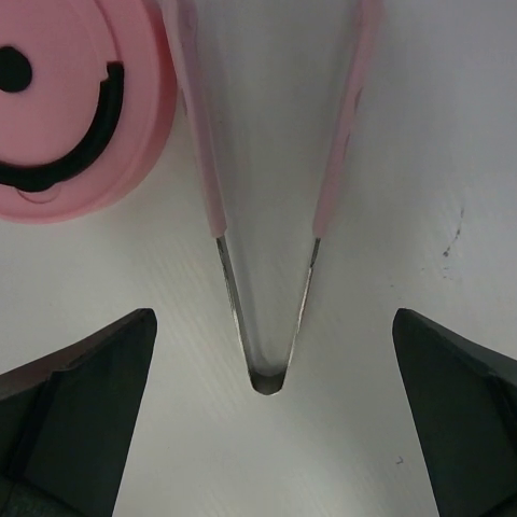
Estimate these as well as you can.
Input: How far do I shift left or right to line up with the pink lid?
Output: 8.6 centimetres to the left.
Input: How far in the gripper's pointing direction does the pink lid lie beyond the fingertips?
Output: Approximately 7.5 centimetres.
